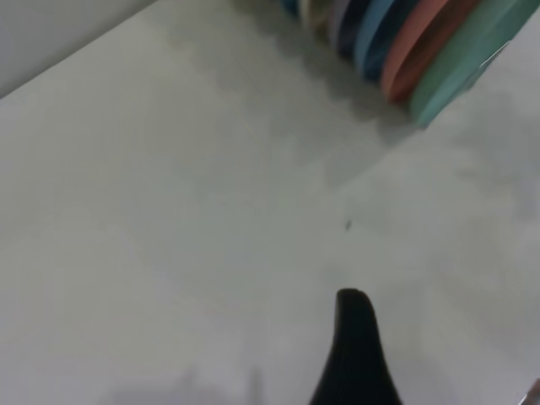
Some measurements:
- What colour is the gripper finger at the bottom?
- Black
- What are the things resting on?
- A plain, pale surface
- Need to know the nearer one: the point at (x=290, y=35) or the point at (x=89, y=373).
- the point at (x=89, y=373)
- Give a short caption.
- A row of colourful round items stands on edge near a dark gripper finger.
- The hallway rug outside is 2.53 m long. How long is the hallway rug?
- 2.53 m
